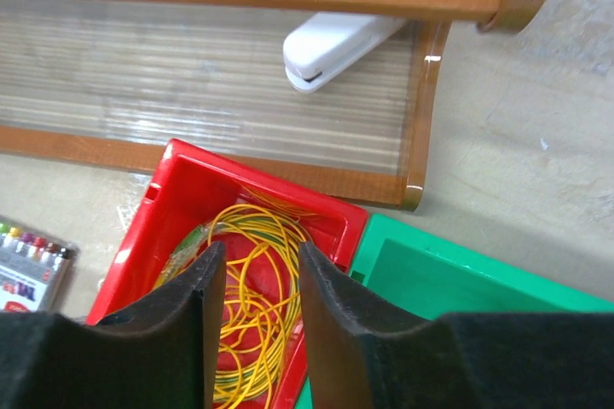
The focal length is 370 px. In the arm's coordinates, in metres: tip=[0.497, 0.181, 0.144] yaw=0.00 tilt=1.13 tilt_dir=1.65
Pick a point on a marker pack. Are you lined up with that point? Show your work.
Marker pack: pixel (8, 263)
Spot straight below the gripper: (288, 268)
Error right in the image ≈ -0.217 m
Error up in the image ≈ 0.004 m
Image right, in the arm's axes = (cos(yaw), sin(yaw)) = (cos(0.00), sin(0.00)) = (1.000, 0.000)
Image up, in the arm's axes = (-sin(yaw), cos(yaw)) = (0.000, 1.000)
Move = error right * image right + error up * image up = -0.217 * (1.000, 0.000) + 0.004 * (0.000, 1.000) = (-0.217, 0.004) m
Goal = tip + move = (0.497, 0.181) + (-0.217, 0.004) = (0.280, 0.185) m
Distance to move = sqrt((-0.217)^2 + 0.004^2) = 0.217 m
Lined up (within 0.02 m)? 0.217 >= 0.02, so no
